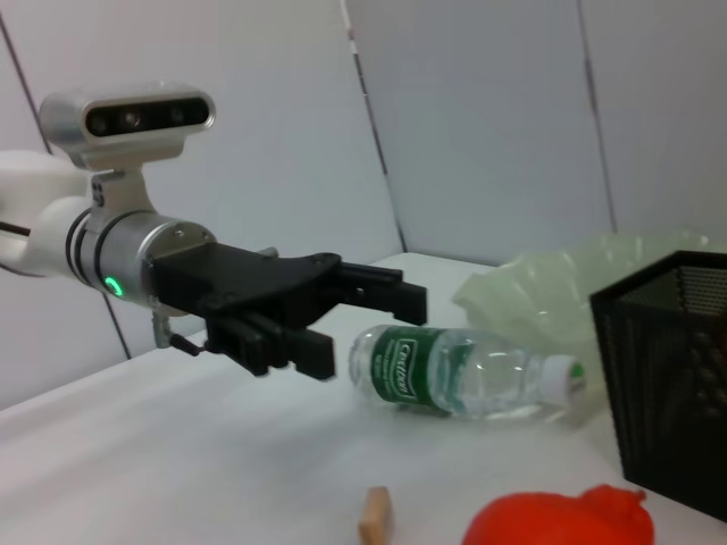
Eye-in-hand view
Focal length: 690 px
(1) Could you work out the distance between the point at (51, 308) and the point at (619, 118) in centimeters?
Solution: around 65.4 cm
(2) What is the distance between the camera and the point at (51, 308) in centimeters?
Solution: around 81.8 cm
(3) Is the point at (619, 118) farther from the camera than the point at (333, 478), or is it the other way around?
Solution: the point at (619, 118)
